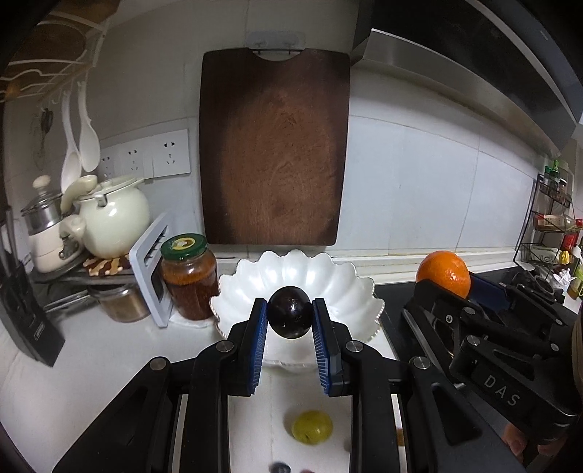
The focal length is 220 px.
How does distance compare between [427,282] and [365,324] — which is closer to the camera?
[427,282]

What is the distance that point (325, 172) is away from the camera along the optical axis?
0.39 m

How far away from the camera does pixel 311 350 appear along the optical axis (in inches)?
12.94

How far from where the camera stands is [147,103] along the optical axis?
31.4 cm

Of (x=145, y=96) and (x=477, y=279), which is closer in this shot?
(x=477, y=279)

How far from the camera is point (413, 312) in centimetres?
36.1

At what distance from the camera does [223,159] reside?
1.209 ft

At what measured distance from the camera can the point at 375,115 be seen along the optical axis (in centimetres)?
36.5

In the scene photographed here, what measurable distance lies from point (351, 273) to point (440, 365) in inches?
9.88

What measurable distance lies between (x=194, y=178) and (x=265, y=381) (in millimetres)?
388

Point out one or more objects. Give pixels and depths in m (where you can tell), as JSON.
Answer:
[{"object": "dark plum", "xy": [290, 313], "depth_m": 0.113}, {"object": "tabletop", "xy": [91, 349]}, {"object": "green grape", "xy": [312, 426], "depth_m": 0.190}, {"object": "scalloped white bowl", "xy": [343, 277], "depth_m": 0.446}]

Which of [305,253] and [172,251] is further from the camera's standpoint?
[305,253]

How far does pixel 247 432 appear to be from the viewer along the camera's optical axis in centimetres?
21.0

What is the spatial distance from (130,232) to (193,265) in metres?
0.14

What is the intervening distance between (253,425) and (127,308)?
0.997 feet

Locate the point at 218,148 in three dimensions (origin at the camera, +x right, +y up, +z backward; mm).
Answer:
(-126, 175, -359)

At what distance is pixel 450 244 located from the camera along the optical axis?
1.731 feet

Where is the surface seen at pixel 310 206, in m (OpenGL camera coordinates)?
(0.040, 0.078, -0.419)
